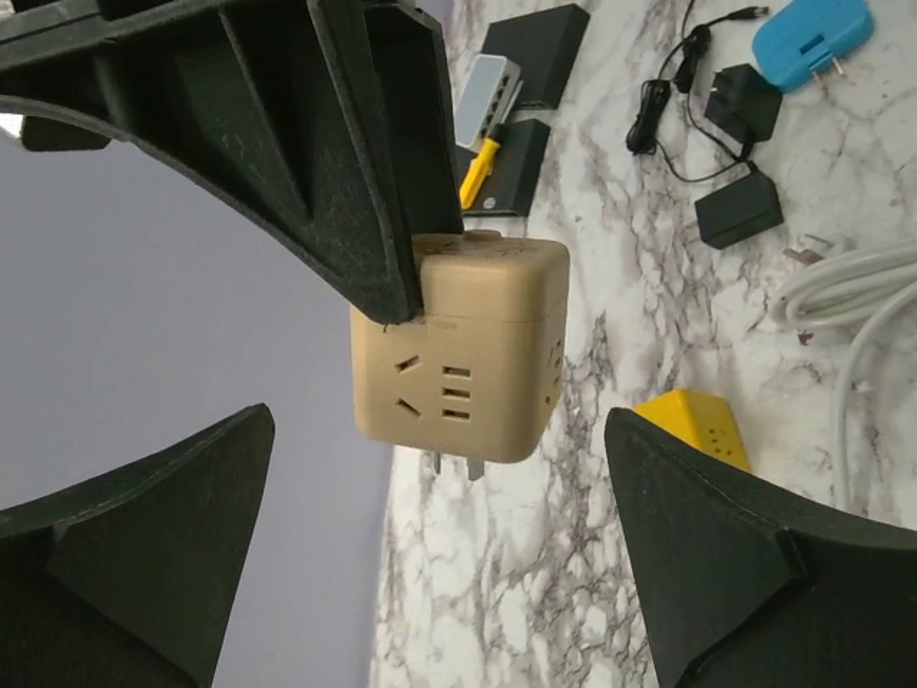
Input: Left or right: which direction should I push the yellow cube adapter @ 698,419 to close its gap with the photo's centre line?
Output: left
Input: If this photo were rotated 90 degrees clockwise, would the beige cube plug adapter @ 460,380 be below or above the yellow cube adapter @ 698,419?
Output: above
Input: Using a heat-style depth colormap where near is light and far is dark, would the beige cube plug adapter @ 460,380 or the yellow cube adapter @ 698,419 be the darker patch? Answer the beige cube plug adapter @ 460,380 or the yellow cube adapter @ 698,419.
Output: the yellow cube adapter
